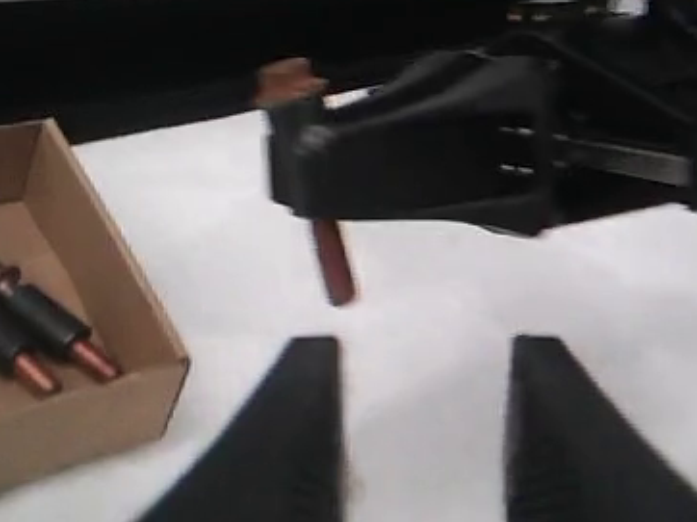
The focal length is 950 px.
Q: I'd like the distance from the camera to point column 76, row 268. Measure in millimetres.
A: 441
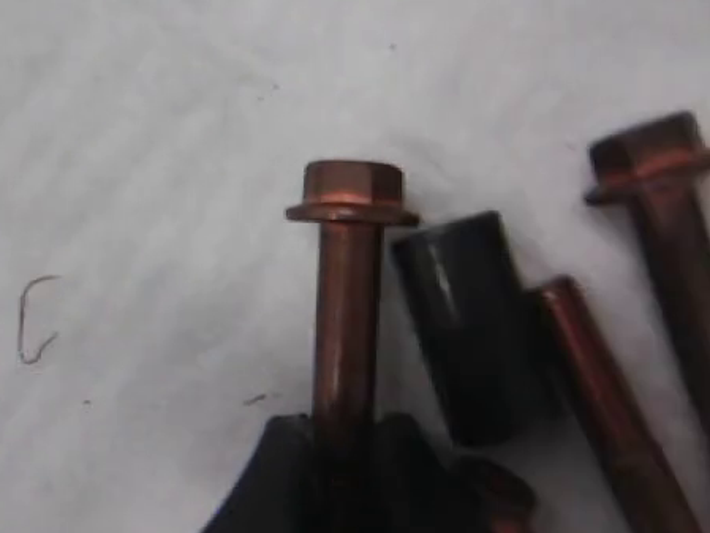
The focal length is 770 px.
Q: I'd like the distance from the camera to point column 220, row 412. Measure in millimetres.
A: 137
